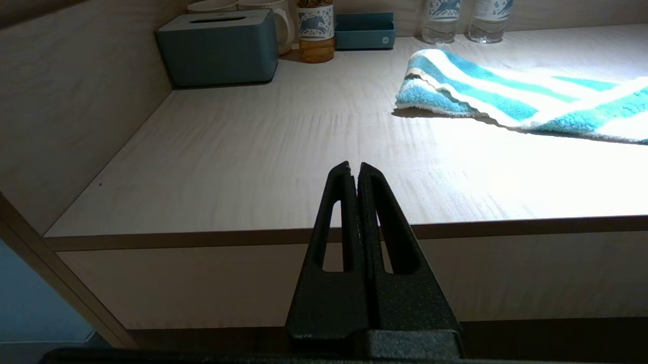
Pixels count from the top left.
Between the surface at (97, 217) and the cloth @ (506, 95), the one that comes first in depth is the surface at (97, 217).
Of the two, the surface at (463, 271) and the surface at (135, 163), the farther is the surface at (135, 163).
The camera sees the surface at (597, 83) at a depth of 40.8 cm.
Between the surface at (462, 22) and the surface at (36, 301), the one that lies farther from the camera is the surface at (462, 22).
